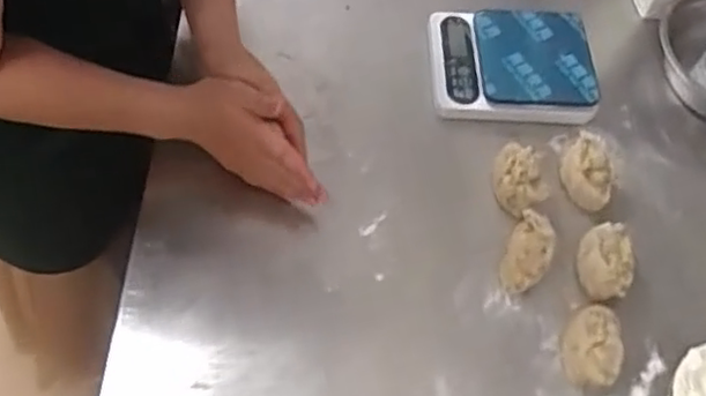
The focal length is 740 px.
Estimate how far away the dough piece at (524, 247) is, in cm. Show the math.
Edges: (541, 212), (514, 295)
Physical span ≈ 8.0 cm
Apparent span = sqrt((541 - 514)^2 + (295 - 212)^2) = 87 px
Distance from the camera = focal length * physical span / apparent span = 740 * 8.0 / 87 = 68.0 cm
